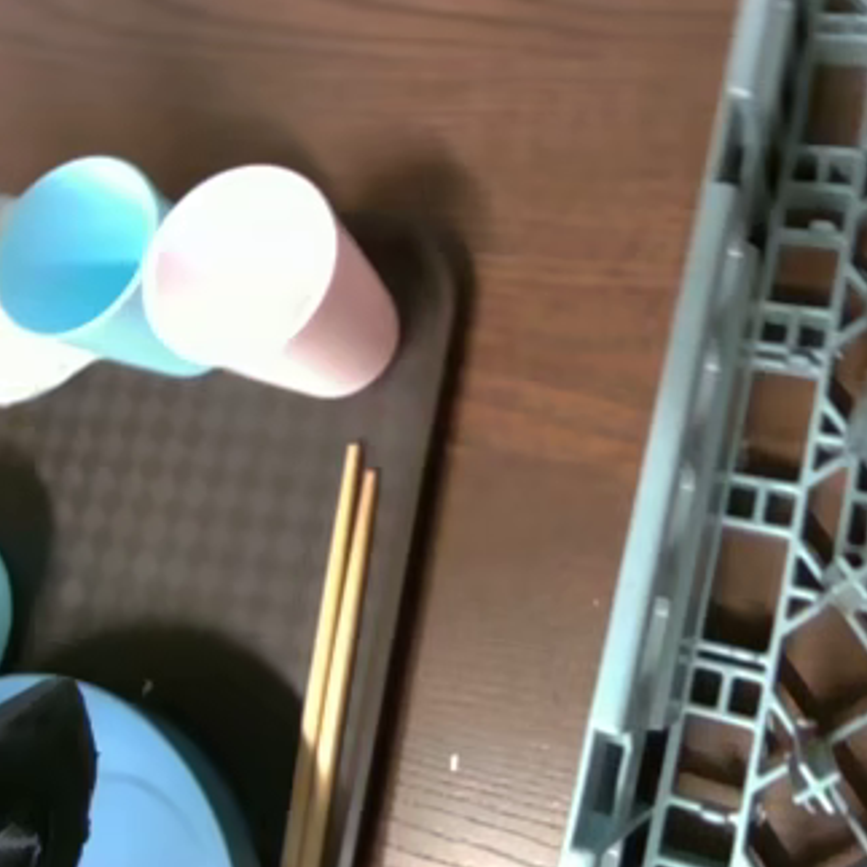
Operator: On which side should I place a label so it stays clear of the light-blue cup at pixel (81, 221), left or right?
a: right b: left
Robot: a: right
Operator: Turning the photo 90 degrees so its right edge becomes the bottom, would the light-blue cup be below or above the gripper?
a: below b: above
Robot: b: above
